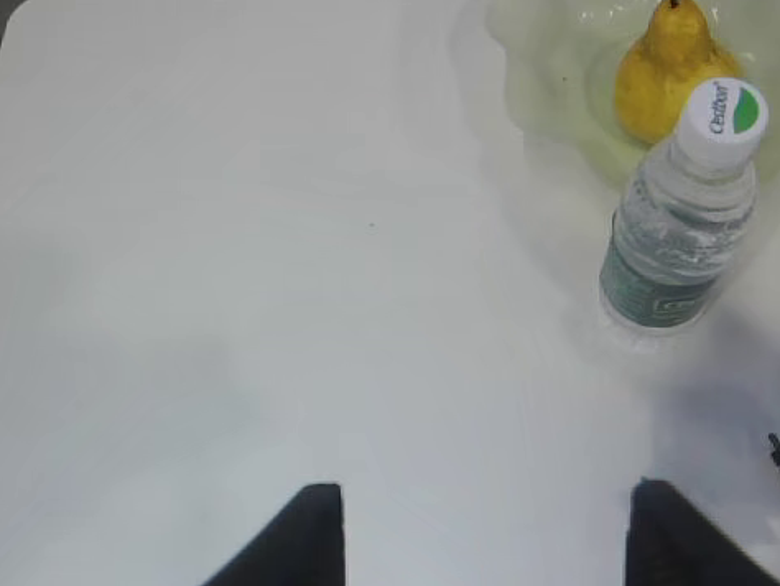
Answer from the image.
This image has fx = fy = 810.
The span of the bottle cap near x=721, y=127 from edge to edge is 3.0 centimeters.
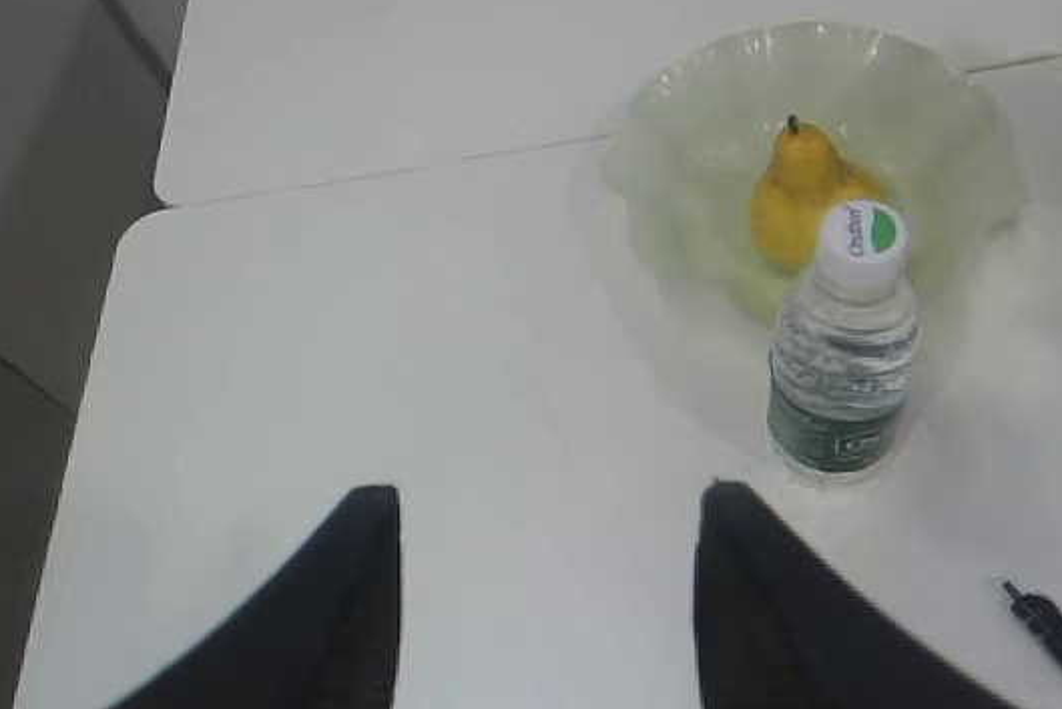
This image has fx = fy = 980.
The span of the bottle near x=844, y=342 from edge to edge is 5.4 centimeters.
